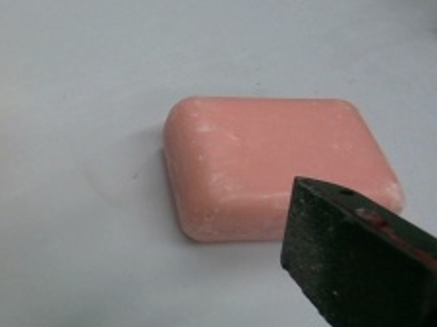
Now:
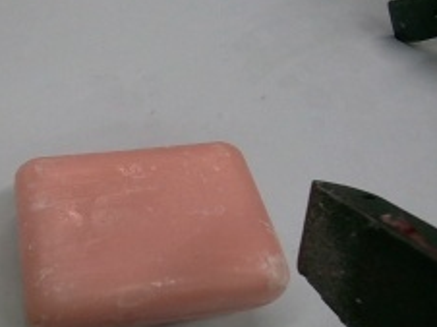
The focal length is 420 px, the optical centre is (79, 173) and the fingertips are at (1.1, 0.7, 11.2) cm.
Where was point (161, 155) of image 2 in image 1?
[295, 104]
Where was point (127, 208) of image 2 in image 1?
[274, 138]
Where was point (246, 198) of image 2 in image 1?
[366, 140]
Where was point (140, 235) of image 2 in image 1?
[287, 157]
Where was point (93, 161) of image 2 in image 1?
[242, 102]
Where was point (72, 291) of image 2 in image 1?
[240, 190]
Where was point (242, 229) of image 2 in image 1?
[366, 161]
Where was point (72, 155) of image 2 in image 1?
[223, 96]
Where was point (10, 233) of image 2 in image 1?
[155, 162]
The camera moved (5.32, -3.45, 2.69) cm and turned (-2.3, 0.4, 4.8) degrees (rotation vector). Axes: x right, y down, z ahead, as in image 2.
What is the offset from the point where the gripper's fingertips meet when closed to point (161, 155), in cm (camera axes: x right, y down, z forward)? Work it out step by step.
Same point in image 1: (295, 104)
Lens distortion: small
Corrected for the turn = (295, 104) rotated by (2.3, -0.4, -4.8) degrees = (286, 69)
Shift in x = 286 - 161 = 125 px
Pixels from centre = 286 - 79 = 207 px
Depth = (focal length * move right - pixels from centre * move ahead) / shift = (420 * 5.32 - 207 * 2.69) / 125 = (2234.4 - 556.83) / 125 = 1677.57 / 125 = 13.4 cm
Right of the camera = (x - centre x) * depth / focal length = (161 - 79) * 13.4 / 420 = 2.6 cm
Down from the camera = (y - centre y) * depth / focal length = (155 - 173) * 13.4 / 420 = -0.6 cm
Offset = (right, down, depth) - fingertips = (2.6, -0.6, 13.4) - (1.1, 0.7, 11.2) = (1.5, -1.3, 2.2) cm
Would closing now pinch that exact spot? no
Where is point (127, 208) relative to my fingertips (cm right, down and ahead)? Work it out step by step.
Same point in image 1: (274, 138)
Lens distortion: small
Corrected for the turn = (274, 138) rotated by (2.3, -0.4, -4.8) degrees = (267, 105)
Shift in x = 267 - 127 = 140 px
Pixels from centre = 267 - 79 = 188 px
Depth = (focal length * move right - pixels from centre * move ahead) / shift = (420 * 5.32 - 188 * 2.69) / 140 = (2234.4 - 505.72) / 140 = 1728.68 / 140 = 12.3 cm
Right of the camera = (x - centre x) * depth / focal length = (127 - 79) * 12.3 / 420 = 1.4 cm
Down from the camera = (y - centre y) * depth / focal length = (208 - 173) * 12.3 / 420 = 1.0 cm
Offset = (right, down, depth) - fingertips = (1.4, 1.0, 12.3) - (1.1, 0.7, 11.2) = (0.3, 0.3, 1.1) cm
Would closing now pinch that exact spot? maybe
